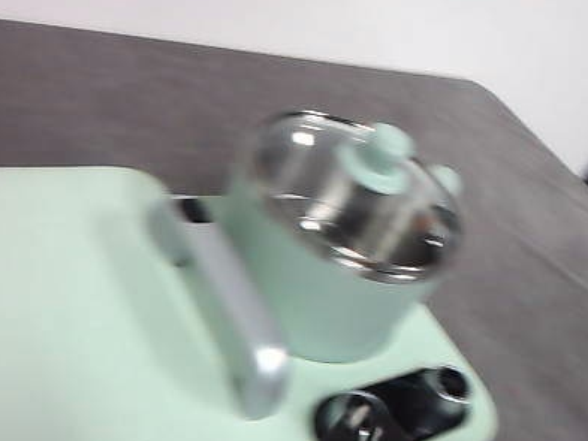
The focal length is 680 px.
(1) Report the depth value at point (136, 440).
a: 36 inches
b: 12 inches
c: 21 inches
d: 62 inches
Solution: b: 12 inches
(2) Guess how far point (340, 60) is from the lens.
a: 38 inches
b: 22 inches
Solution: a: 38 inches
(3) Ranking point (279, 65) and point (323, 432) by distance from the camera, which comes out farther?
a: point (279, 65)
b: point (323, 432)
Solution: a: point (279, 65)
